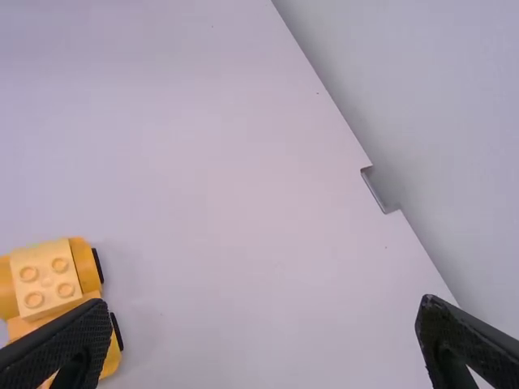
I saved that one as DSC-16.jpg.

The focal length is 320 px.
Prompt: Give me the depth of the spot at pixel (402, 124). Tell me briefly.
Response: 15.8 in.

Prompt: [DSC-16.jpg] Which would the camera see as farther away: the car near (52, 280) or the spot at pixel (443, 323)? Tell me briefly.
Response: The farther one is the car near (52, 280).

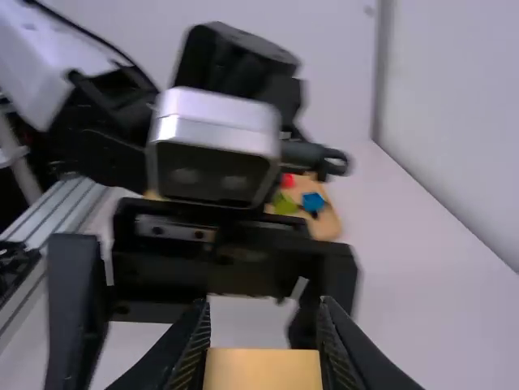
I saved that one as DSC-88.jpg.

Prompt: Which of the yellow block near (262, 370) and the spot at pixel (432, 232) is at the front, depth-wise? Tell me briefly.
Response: The yellow block near (262, 370) is nearer the lens.

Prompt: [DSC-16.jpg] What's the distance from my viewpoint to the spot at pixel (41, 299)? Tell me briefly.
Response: It's about 7.2 in away.

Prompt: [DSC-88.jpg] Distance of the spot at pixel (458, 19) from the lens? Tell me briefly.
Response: The spot at pixel (458, 19) sits about 20.1 in away.

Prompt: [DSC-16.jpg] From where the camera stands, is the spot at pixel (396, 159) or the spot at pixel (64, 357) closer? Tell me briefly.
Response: I'd say the spot at pixel (64, 357).

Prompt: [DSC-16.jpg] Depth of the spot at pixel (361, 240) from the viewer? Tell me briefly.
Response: About 13.9 in.

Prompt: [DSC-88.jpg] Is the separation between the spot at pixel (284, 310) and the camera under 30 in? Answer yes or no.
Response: Yes.

